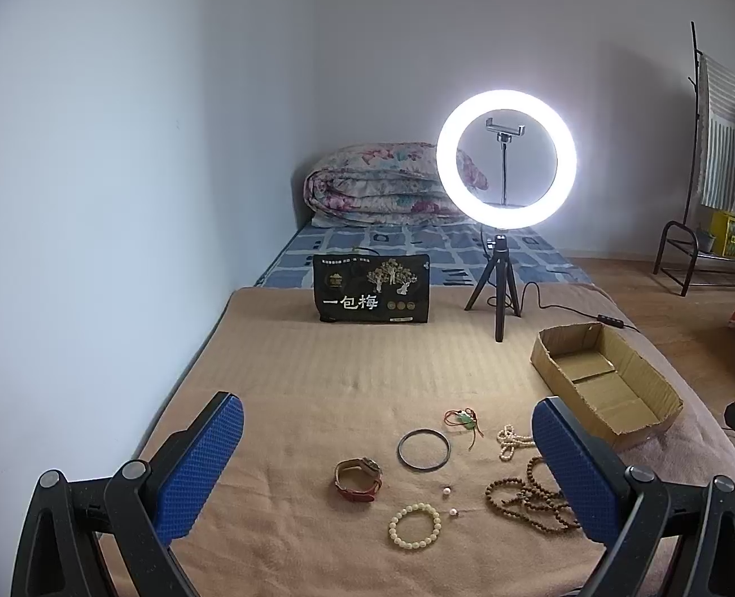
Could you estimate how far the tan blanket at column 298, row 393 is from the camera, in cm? About 54.4 cm.
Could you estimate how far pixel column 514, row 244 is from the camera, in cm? About 121.2 cm.
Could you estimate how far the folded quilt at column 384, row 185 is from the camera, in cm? About 134.4 cm.
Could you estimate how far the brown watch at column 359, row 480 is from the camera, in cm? About 39.7 cm.
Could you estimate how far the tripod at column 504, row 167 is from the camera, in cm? About 56.9 cm.
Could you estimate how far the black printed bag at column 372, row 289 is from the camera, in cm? About 70.5 cm.
